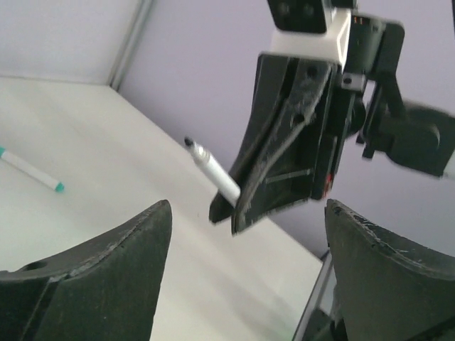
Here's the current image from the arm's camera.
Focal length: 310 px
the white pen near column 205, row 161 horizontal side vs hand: Left.
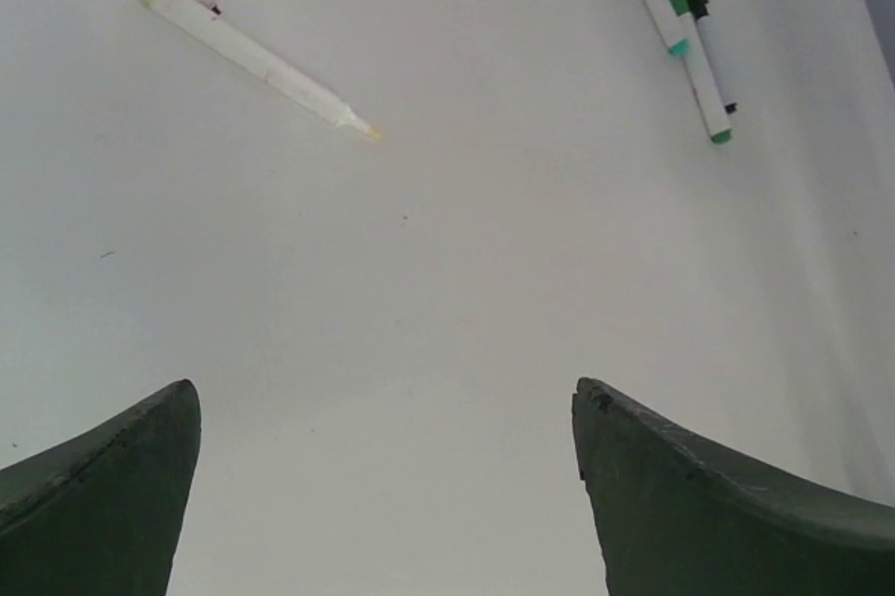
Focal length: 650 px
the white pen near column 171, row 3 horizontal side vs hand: Left.
